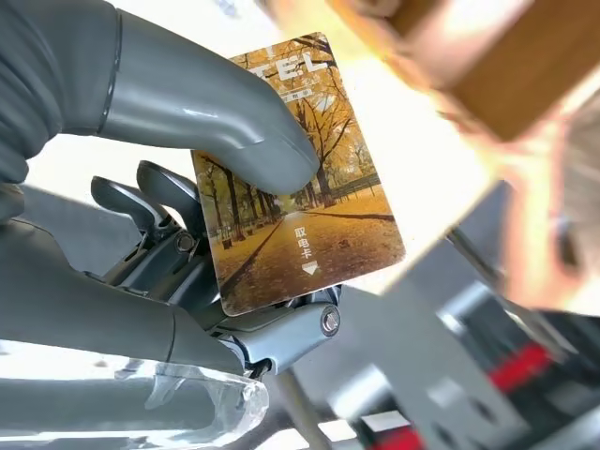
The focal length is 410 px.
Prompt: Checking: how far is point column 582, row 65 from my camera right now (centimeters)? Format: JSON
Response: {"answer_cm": 20.9}

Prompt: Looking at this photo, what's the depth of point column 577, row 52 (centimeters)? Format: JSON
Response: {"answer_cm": 21.2}

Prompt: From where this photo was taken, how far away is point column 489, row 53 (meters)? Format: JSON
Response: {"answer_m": 0.251}

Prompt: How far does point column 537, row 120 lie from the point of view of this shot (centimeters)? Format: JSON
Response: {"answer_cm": 22.2}

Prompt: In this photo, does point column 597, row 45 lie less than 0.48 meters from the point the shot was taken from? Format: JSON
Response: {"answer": true}

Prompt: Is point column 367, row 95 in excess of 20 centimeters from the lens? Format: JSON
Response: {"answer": true}

